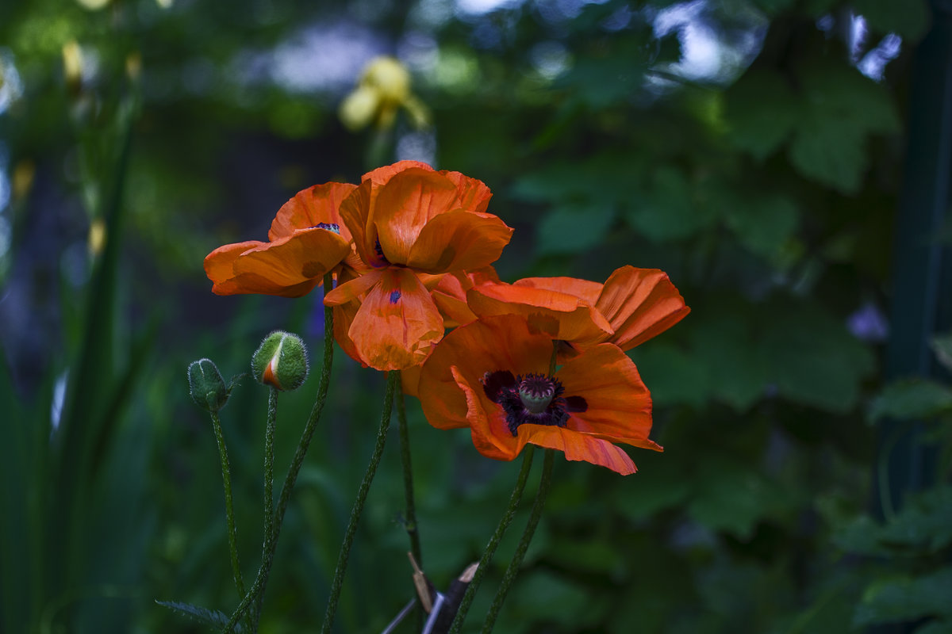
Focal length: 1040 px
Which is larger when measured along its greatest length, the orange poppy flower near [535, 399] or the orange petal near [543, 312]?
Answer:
orange poppy flower
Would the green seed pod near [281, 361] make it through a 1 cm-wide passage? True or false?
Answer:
false
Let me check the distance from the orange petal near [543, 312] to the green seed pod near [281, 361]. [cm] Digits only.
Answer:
11
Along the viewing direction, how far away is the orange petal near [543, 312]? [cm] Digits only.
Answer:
43
